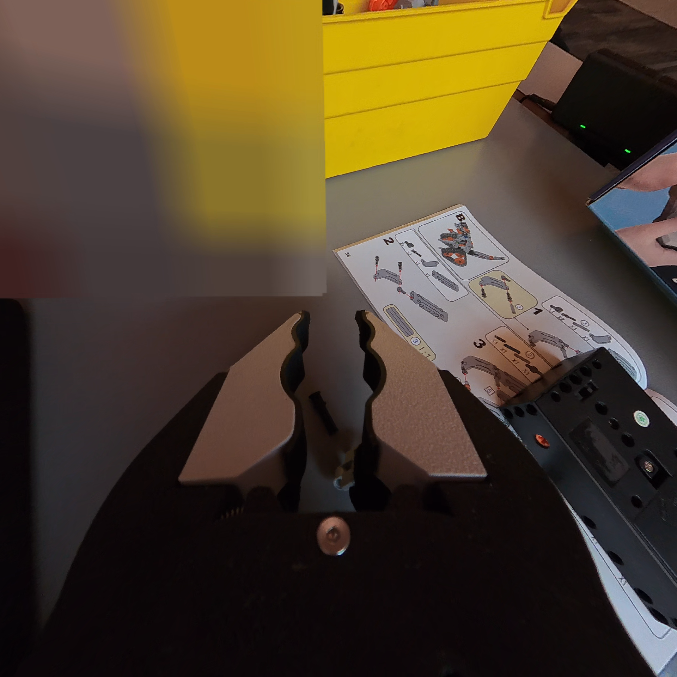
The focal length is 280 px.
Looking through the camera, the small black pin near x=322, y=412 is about 16 cm away.
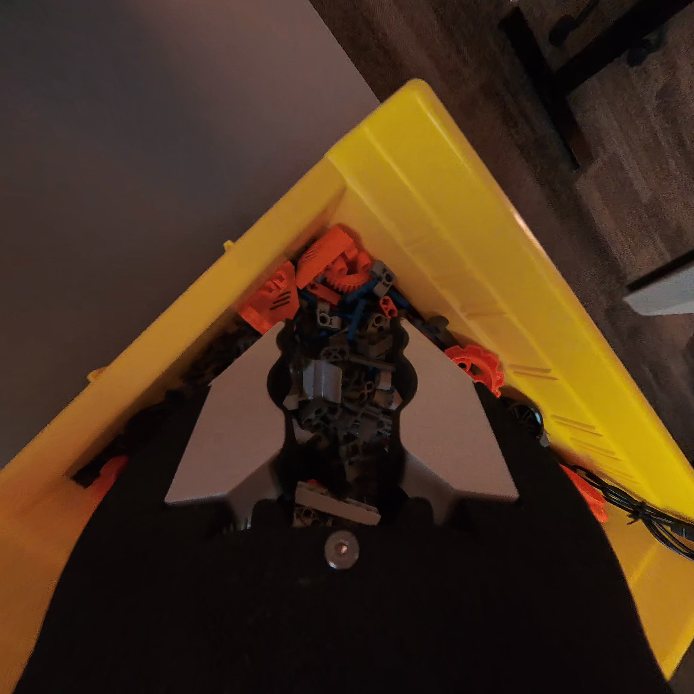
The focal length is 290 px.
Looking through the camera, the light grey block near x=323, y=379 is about 16 cm away.
